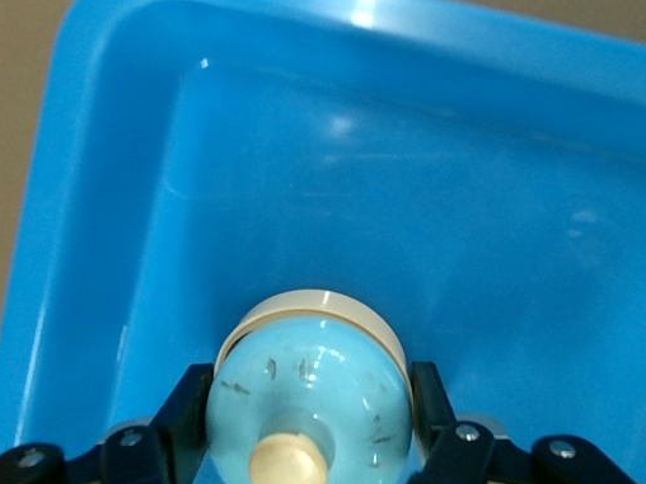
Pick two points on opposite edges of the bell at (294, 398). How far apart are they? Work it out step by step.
Physical span ≈ 5.4 cm
Edges: (209, 398), (412, 398)
Span in pixels = 412 - 209 = 203 px
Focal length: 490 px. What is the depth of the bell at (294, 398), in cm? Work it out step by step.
Distance from the camera = focal length · physical span / span in pixels = 490 · 5.4 / 203 = 13.0 cm
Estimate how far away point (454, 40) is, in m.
0.123
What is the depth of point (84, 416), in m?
0.161
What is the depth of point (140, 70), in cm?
14.3
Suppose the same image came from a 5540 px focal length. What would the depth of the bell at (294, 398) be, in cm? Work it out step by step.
Distance from the camera = focal length · physical span / span in pixels = 5540 · 5.4 / 203 = 147.4 cm
